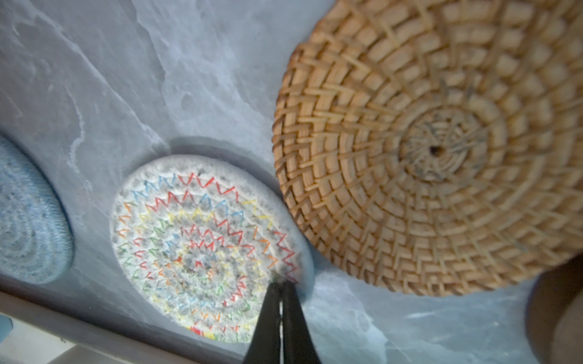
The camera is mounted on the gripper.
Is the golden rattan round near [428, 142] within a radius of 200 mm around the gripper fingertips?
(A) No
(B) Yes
B
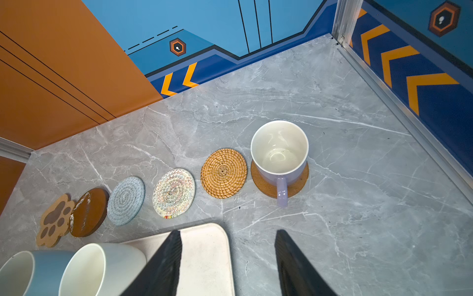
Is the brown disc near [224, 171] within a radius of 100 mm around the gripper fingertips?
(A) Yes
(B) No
B
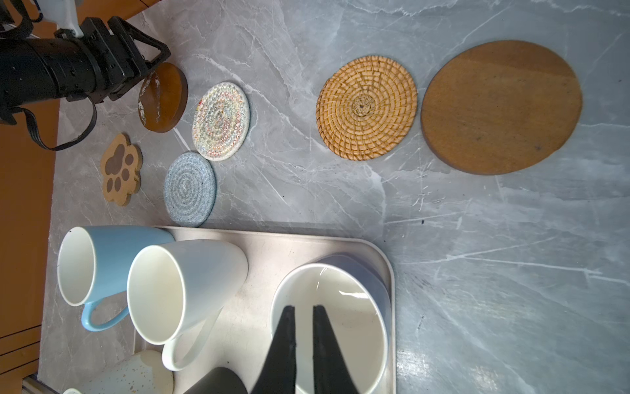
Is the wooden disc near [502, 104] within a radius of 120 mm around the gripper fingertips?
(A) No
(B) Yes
A
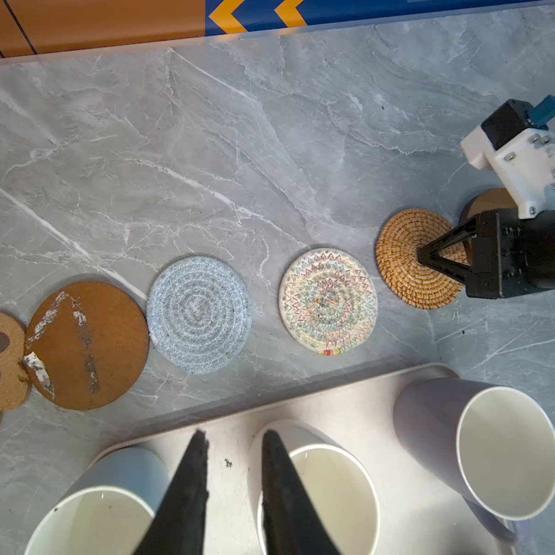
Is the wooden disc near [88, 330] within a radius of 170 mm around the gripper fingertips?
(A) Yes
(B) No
B
